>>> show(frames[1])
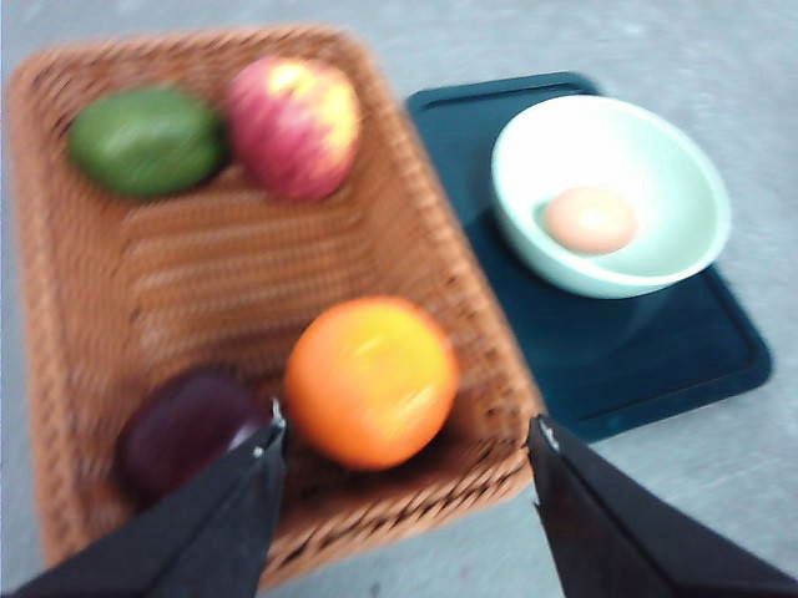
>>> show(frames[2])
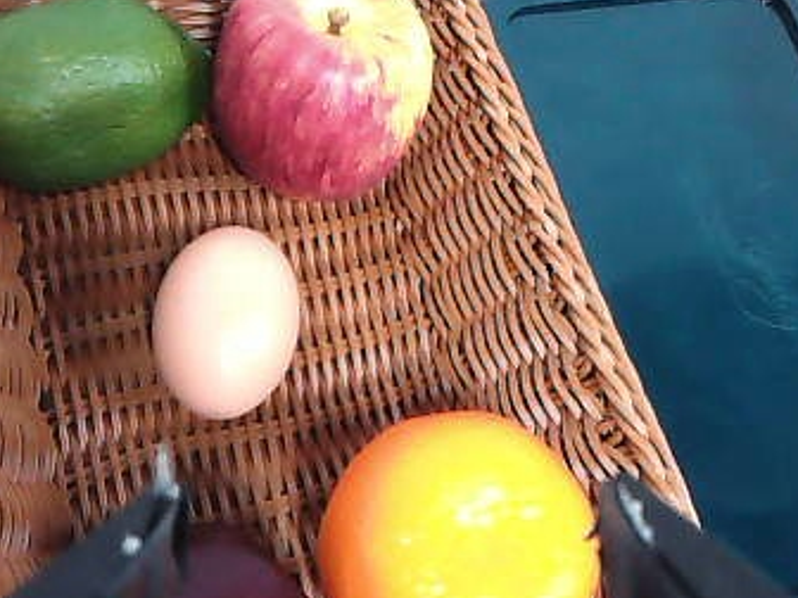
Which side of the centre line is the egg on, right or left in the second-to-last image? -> Right
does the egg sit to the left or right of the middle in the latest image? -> Left
